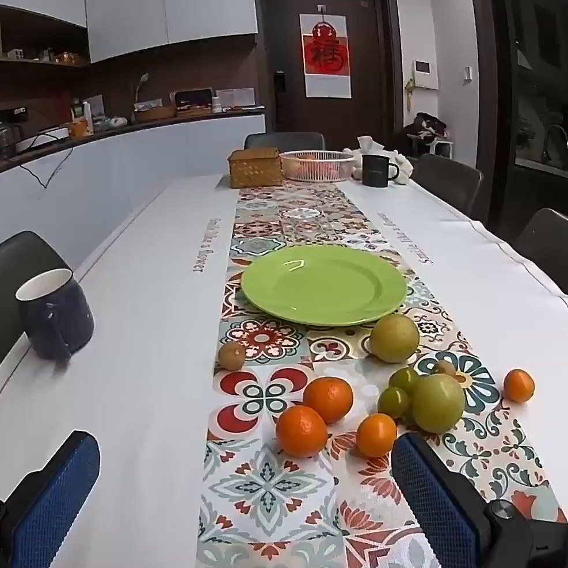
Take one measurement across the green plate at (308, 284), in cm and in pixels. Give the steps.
Real size ≈ 21.7 cm
Opposite edges: (241, 285), (406, 285)
Size in the image = 406 - 241 = 165 px
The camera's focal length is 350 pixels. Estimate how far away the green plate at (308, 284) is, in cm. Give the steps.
Depth = focal length × real size / size in the image = 350 × 21.7 / 165 = 46.0 cm
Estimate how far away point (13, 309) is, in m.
0.494
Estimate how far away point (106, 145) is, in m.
1.668
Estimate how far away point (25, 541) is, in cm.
5.8
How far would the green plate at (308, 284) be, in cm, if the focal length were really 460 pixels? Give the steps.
Depth = focal length × real size / size in the image = 460 × 21.7 / 165 = 60.5 cm
